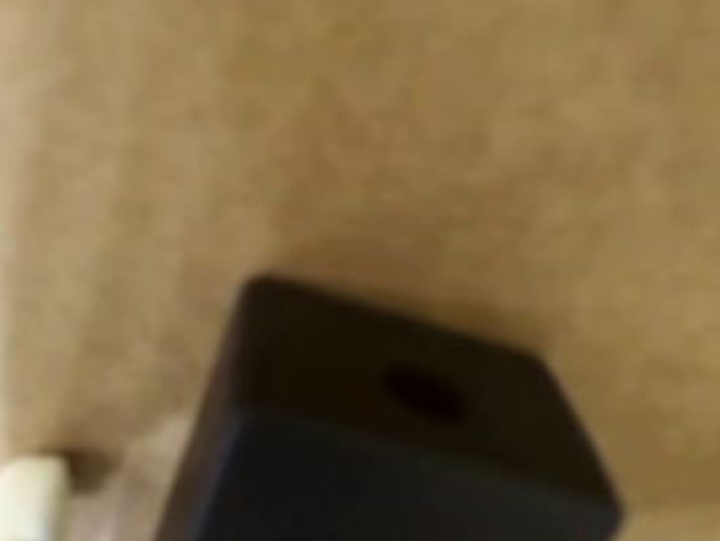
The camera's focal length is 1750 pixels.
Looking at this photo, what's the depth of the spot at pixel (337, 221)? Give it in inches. 4.6 in
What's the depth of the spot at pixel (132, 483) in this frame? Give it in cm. 12.6 cm
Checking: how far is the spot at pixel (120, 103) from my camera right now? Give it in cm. 11.1 cm
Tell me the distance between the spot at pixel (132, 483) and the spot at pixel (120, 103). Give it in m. 0.030 m
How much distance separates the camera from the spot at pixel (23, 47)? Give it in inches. 4.3 in
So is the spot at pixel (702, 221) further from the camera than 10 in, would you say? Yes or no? no
